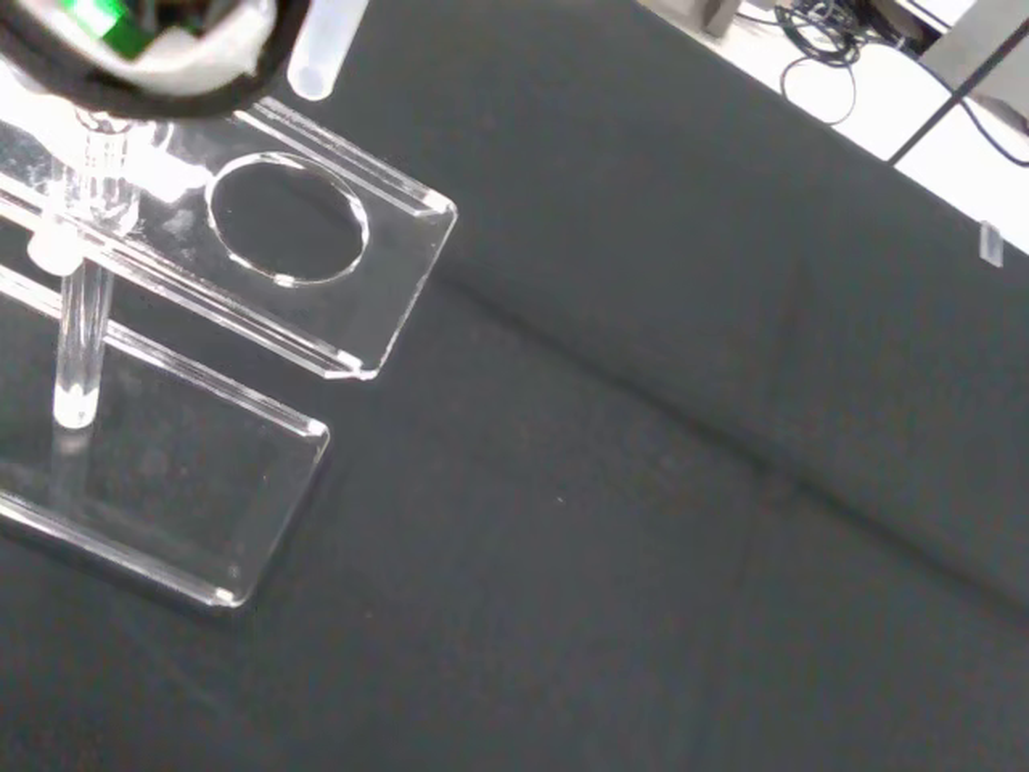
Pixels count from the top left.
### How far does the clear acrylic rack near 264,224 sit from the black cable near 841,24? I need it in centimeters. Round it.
Roughly 167 centimeters.

